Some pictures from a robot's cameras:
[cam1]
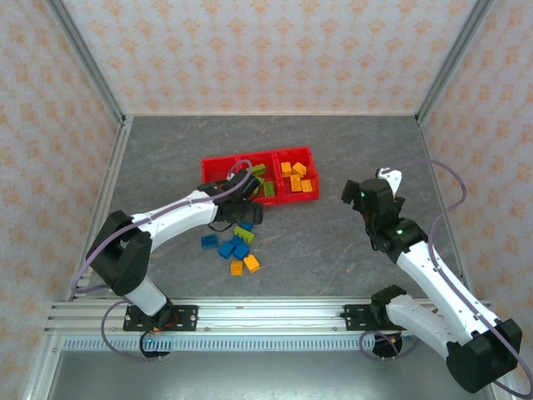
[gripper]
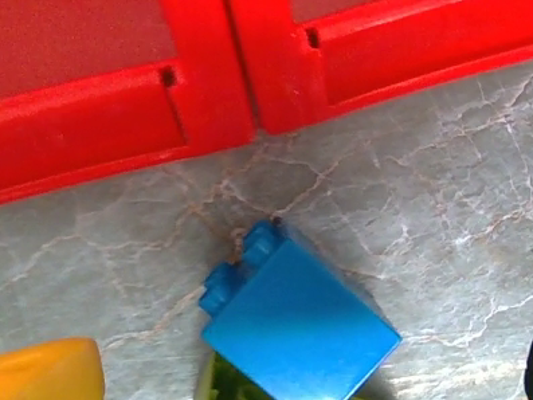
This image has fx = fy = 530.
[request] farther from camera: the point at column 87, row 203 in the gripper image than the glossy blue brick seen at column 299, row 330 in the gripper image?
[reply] Yep
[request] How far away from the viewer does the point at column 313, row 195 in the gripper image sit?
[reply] 156 millimetres
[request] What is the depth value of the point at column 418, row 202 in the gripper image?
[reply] 157 millimetres
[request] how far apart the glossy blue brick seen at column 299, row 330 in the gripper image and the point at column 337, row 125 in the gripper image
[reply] 60 millimetres
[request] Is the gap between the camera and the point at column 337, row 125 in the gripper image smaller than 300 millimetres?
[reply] Yep
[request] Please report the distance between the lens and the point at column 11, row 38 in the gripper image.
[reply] 144 millimetres
